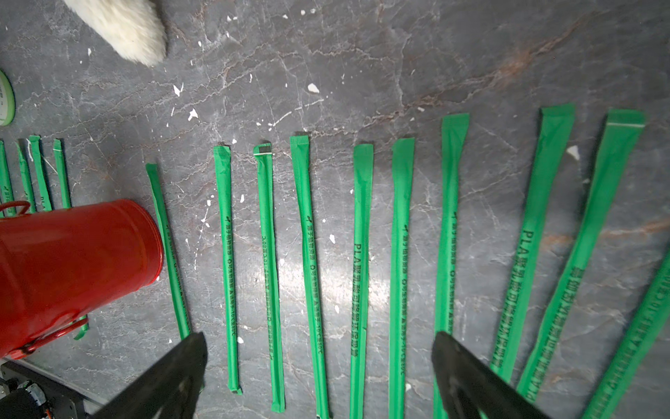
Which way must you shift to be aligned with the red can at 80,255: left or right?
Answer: left
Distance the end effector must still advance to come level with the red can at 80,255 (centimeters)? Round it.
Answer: 8 centimeters
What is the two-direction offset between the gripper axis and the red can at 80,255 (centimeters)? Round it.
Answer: 19 centimeters to the left; 2 centimeters down
